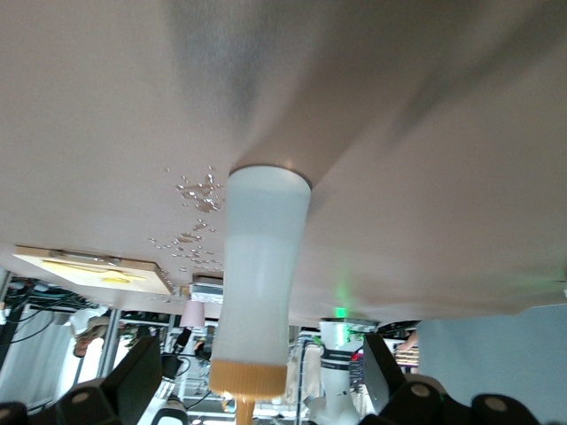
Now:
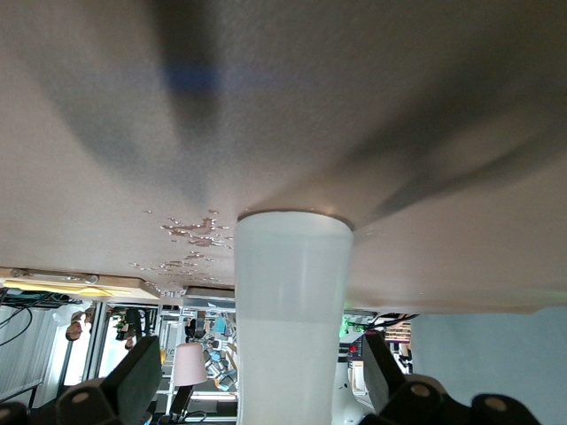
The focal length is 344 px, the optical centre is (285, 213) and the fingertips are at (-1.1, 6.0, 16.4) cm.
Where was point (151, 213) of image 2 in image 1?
[169, 170]
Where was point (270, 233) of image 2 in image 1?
[250, 188]
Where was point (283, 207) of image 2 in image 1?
[259, 161]
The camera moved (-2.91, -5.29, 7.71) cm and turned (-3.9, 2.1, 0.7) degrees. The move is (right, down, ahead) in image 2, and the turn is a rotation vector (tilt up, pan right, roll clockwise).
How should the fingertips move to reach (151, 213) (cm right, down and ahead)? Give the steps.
Match in image 1: (169, 170)
Lens distortion: small
With the camera's turn undone = (169, 170) rotated by (3.9, -2.1, -0.7) degrees = (153, 147)
Parallax in y = 147 − 213 = -66 px
Pixels from centre = 147 − 213 = -66 px
Depth = (focal length × move down − pixels from centre × move ahead) ÷ parallax = (344 × (-5.29) − (-66) × 7.71) ÷ (-66) = (-1819.76 − (-508.86)) ÷ (-66) = -1310.9 ÷ (-66) = 19.9 cm
Right of the camera = (x − centre x) × depth ÷ focal length = (151 − 285) × 19.9 ÷ 344 = -7.8 cm
Down from the camera = (y − centre y) × depth ÷ focal length = (213 − 213) × 19.9 ÷ 344 = 0.0 cm
From the fingertips = (right, down, depth) − fingertips = (-7.8, 0.0, 19.9) − (-1.1, 6.0, 16.4) = (-6.7, -6.0, 3.5) cm
Between the fingers? no
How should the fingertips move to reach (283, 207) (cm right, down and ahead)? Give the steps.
Match in image 1: (259, 161)
Lens distortion: small
With the camera's turn undone = (259, 161) rotated by (3.9, -2.1, -0.7) degrees = (245, 137)
Parallax in y = 137 − 207 = -70 px
Pixels from centre = 137 − 213 = -76 px
Depth = (focal length × move down − pixels from centre × move ahead) ÷ parallax = (344 × (-5.29) − (-76) × 7.71) ÷ (-70) = (-1819.76 − (-585.96)) ÷ (-70) = -1233.8 ÷ (-70) = 17.6 cm
Right of the camera = (x − centre x) × depth ÷ focal length = (283 − 285) × 17.6 ÷ 344 = -0.1 cm
Down from the camera = (y − centre y) × depth ÷ focal length = (207 − 213) × 17.6 ÷ 344 = -0.3 cm
From the fingertips = (right, down, depth) − fingertips = (-0.1, -0.3, 17.6) − (-1.1, 6.0, 16.4) = (1.0, -6.3, 1.2) cm
Between the fingers? no
